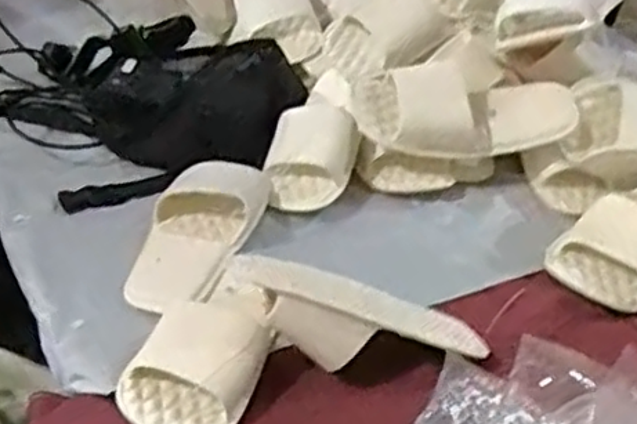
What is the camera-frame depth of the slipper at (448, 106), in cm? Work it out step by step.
Edges: (352, 110), (578, 110)
Actual span across the view ≈ 24.6 cm
Apparent span = 578 − 352 = 226 px
Focal length ≈ 820 px
Depth = focal length × actual span ÷ apparent span = 820 × 24.6 ÷ 226 = 89.3 cm
